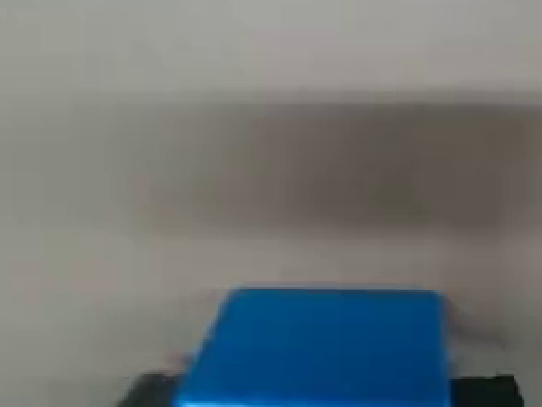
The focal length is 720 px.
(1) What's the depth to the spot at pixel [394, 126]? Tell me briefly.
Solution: Roughly 15.5 cm from the viewpoint.
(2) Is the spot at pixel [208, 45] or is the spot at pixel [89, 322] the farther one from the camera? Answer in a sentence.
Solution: The spot at pixel [89, 322] sits farther back.
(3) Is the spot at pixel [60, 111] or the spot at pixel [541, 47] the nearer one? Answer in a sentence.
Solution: Pretty sure it's the spot at pixel [541, 47].
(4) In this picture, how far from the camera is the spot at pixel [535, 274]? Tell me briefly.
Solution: Estimated at 15.9 cm.
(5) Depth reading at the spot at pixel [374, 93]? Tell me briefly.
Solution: Roughly 15.3 cm.
